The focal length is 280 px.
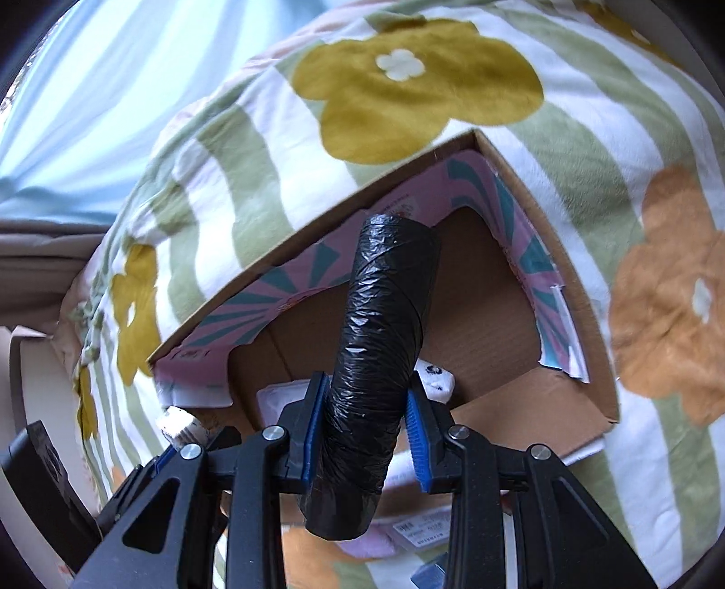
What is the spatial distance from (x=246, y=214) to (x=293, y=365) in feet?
0.556

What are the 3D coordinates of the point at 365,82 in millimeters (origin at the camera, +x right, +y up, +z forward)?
(3, 241, 221)

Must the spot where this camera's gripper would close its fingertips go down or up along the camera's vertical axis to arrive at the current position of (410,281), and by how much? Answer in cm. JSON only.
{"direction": "up", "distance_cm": 4.8}

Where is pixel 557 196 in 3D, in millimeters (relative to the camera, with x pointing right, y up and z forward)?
(153, 89, 166)

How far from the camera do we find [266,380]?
27.0 cm

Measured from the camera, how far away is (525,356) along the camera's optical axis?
18.8cm

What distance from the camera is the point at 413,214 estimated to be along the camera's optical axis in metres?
0.167

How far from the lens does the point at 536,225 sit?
0.338ft

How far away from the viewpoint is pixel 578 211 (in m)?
0.165

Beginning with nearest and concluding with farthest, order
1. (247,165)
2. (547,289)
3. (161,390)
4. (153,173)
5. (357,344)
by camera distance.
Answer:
1. (357,344)
2. (547,289)
3. (161,390)
4. (247,165)
5. (153,173)

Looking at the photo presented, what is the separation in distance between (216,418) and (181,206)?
12.10 inches

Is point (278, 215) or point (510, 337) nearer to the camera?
point (510, 337)

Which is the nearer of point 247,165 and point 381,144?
point 381,144

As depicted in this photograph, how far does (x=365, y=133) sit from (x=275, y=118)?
147 mm

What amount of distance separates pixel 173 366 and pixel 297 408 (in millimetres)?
206

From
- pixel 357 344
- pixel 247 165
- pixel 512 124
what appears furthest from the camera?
pixel 247 165

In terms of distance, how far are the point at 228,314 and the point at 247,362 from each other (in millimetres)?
101

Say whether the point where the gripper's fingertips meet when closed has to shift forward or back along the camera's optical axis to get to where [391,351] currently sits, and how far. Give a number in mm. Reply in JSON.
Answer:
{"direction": "back", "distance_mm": 25}

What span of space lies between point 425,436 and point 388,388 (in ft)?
0.097

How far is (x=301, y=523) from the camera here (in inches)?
6.31

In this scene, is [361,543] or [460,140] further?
[361,543]

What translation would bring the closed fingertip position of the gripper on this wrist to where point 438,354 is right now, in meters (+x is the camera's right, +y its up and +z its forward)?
(0.059, 0.001, 0.084)

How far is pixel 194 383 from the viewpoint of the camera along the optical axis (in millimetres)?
238

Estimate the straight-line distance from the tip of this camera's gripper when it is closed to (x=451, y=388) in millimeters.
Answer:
90

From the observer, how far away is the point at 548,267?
0.363 ft

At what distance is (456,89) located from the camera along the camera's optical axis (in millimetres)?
198

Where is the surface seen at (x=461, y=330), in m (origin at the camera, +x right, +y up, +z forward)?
(0.077, -0.016, 0.206)
